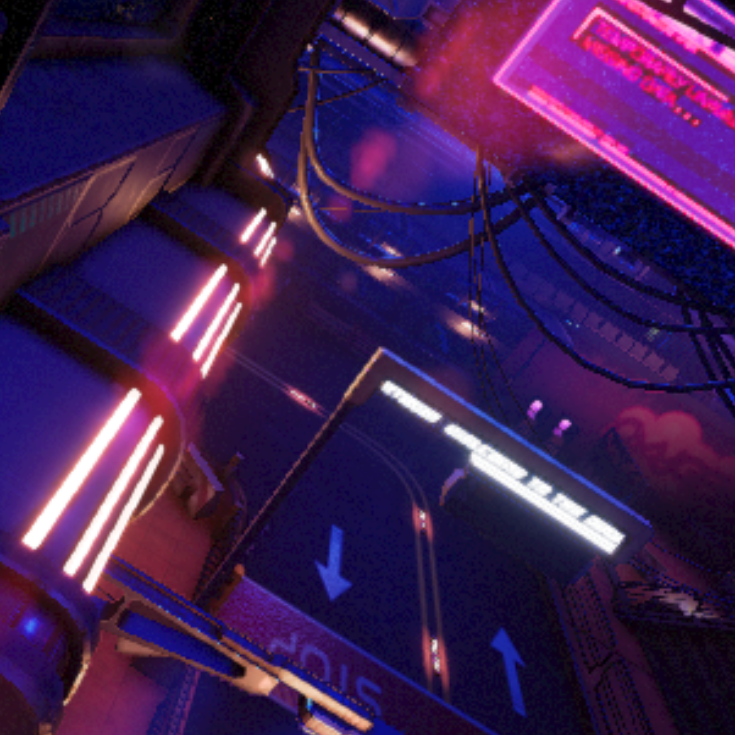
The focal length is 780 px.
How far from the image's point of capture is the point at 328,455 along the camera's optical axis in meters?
25.6

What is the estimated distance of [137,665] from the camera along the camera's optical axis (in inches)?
572

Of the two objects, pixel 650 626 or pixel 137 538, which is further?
pixel 650 626

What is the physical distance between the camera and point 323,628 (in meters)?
19.0

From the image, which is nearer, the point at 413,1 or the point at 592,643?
the point at 413,1

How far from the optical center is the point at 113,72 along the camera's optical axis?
3.85 meters

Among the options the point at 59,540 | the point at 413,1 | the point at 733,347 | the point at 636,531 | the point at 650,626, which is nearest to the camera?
the point at 59,540

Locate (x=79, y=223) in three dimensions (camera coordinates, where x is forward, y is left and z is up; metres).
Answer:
(3.30, 1.27, 0.64)

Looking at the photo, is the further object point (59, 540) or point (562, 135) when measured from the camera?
point (562, 135)

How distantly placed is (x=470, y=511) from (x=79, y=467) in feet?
37.3

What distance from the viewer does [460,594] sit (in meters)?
24.0

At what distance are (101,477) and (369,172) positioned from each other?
1308 inches

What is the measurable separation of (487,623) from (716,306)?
1319cm

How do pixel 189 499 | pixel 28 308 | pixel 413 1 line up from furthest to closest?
pixel 189 499 → pixel 413 1 → pixel 28 308

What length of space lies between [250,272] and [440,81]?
311 inches

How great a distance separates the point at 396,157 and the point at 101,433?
1302 inches

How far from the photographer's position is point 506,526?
13594mm

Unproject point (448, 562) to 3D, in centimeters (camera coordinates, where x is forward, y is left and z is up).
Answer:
(2504, -229, -560)

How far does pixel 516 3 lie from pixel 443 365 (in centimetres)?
2795

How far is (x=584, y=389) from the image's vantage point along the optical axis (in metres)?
38.3

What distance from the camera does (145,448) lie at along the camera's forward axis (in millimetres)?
2980

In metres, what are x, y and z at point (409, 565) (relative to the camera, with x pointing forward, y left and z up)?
(23.51, -1.06, -5.35)

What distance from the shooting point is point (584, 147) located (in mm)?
11841
